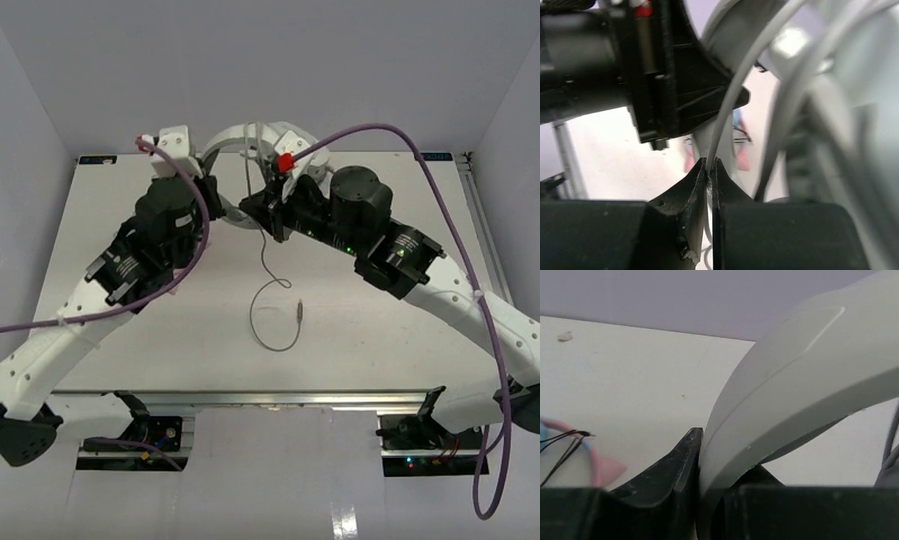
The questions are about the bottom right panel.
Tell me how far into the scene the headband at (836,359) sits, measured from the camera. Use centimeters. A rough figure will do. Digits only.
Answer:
6
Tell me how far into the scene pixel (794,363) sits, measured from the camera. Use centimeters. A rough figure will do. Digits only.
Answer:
7
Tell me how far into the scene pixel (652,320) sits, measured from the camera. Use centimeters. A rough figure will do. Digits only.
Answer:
68
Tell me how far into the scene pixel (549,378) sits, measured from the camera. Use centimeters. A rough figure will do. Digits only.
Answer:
58
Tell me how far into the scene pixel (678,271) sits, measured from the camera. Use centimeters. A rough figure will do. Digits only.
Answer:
58
